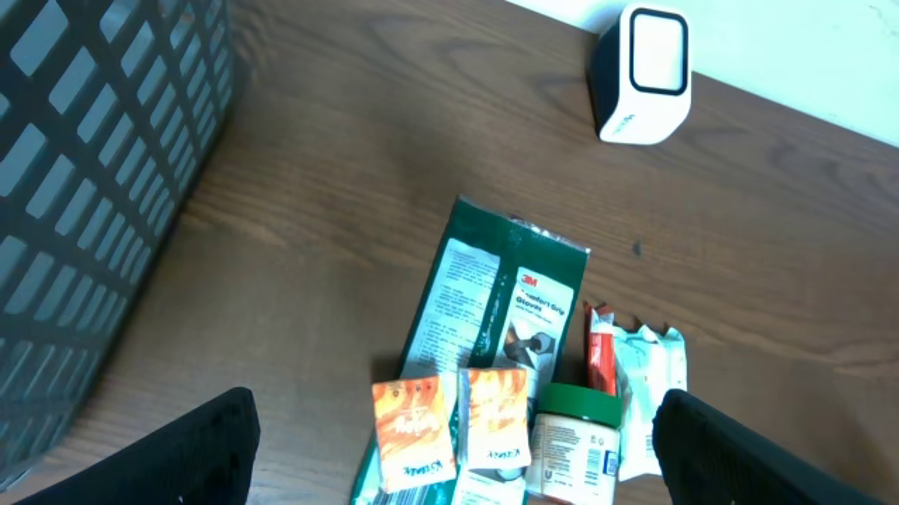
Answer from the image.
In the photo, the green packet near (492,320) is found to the right of the gripper.
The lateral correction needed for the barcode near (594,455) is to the right.
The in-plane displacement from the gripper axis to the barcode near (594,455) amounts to 0.104 m to the right and 0.207 m down.
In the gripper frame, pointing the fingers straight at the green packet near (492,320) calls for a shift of 0.034 m to the right and 0.158 m down.
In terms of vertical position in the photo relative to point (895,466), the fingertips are further up.
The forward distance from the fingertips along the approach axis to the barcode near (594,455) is 0.163 m.
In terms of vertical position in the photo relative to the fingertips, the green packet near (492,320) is further up.
